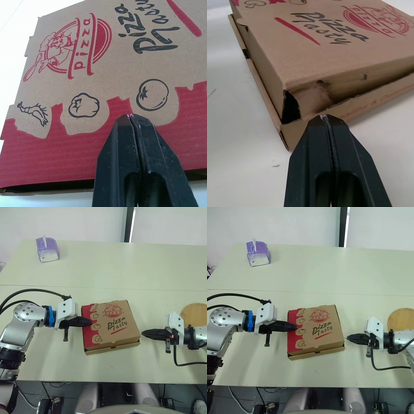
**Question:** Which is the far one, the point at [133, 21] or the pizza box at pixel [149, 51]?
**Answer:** point at [133, 21]

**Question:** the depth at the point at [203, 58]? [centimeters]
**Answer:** 10.5

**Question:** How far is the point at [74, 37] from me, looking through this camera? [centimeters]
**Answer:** 16.7

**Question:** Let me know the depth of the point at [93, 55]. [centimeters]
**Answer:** 14.5

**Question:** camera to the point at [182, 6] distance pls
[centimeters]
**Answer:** 13.4

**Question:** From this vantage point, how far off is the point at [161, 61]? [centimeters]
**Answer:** 11.6

